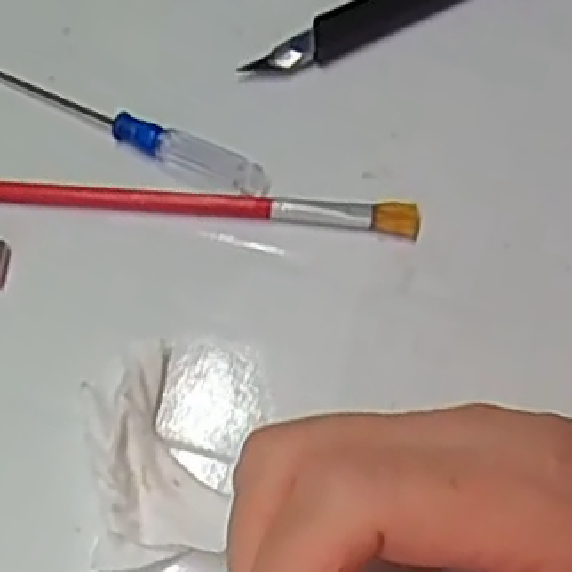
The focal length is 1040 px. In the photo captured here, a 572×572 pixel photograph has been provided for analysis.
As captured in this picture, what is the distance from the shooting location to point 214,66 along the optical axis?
0.37 metres

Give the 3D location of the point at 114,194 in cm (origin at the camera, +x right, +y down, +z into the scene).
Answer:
(-5.5, -2.9, 33.0)

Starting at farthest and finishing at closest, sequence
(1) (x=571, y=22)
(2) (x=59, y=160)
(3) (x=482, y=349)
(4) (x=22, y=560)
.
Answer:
(1) (x=571, y=22), (2) (x=59, y=160), (3) (x=482, y=349), (4) (x=22, y=560)

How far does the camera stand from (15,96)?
35.6 centimetres

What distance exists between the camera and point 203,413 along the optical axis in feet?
0.97

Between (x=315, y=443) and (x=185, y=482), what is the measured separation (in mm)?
85

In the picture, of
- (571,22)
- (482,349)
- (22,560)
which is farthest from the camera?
(571,22)

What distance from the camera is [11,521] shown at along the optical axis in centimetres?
27.6

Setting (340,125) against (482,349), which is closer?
(482,349)

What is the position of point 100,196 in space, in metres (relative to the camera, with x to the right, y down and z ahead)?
(-0.059, -0.029, 0.330)

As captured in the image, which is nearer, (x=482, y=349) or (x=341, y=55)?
(x=482, y=349)

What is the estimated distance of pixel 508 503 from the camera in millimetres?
191

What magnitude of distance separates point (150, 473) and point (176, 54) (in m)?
0.16

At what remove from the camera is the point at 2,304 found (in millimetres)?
310

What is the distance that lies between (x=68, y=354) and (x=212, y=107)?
10.3 centimetres

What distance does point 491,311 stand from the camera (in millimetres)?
315

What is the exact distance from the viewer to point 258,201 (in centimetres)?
32.8

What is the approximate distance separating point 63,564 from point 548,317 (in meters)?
0.16

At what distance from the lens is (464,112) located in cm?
35.5

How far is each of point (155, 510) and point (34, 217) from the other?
107 millimetres

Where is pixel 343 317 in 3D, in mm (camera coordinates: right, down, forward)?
(17, 9, 314)

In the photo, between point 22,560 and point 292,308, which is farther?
point 292,308

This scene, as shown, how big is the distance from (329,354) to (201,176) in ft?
0.24
